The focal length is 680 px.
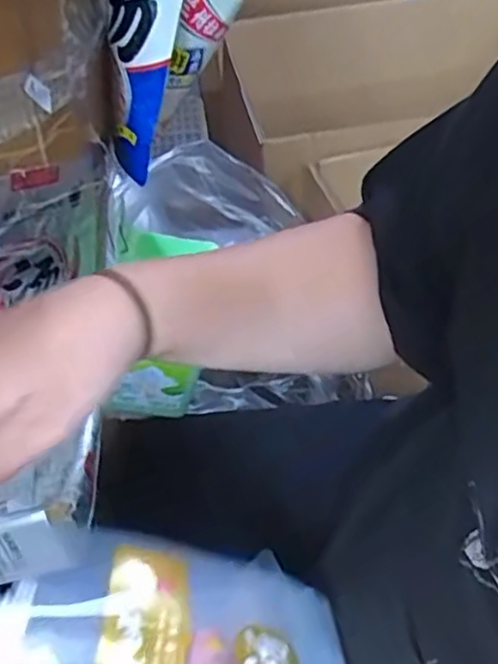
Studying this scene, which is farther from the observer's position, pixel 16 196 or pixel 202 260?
pixel 16 196

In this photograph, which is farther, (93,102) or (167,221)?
(167,221)

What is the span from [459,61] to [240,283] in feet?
3.36

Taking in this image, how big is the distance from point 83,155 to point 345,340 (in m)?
0.22

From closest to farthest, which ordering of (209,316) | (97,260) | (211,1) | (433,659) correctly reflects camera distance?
1. (433,659)
2. (209,316)
3. (211,1)
4. (97,260)

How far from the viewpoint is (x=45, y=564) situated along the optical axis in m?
0.39

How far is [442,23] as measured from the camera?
1.22 metres

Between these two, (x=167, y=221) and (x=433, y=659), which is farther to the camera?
(x=167, y=221)

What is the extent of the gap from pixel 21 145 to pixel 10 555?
0.24m

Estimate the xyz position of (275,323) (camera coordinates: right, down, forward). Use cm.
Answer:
(1.5, -0.5, 39.6)

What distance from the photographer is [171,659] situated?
314mm

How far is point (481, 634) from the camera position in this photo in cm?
28.6

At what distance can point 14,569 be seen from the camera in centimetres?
39.1

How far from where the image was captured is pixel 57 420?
1.056 ft

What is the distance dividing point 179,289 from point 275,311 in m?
0.06

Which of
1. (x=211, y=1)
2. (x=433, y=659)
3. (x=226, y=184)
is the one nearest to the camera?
(x=433, y=659)

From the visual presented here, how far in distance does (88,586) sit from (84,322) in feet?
0.58

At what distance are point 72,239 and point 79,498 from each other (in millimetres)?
189

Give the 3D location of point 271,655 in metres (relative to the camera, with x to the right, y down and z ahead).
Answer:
(0.011, 0.158, 0.327)

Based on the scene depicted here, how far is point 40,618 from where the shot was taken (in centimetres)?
31.3

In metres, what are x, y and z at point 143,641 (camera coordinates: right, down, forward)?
(-0.049, 0.145, 0.316)

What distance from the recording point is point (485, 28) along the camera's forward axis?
1223 mm

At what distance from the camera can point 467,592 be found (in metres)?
0.30
